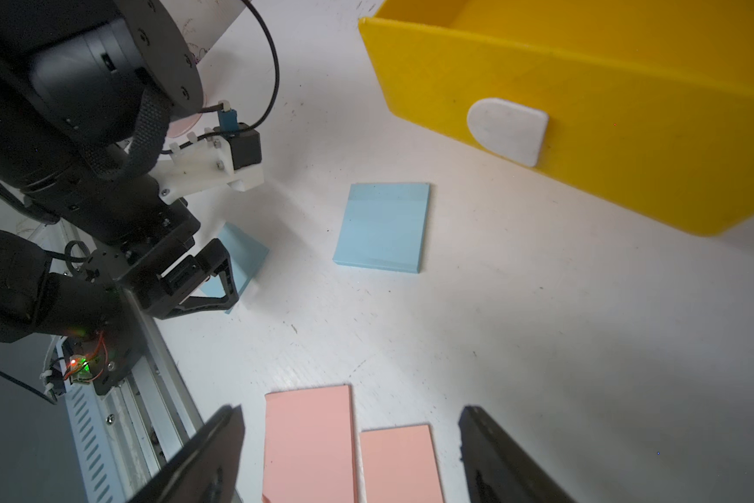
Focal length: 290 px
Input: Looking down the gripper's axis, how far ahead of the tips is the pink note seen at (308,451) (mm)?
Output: It's 76 mm.
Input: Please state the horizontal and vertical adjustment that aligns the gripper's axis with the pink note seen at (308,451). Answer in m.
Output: Shift 0.028 m left and 0.138 m down.
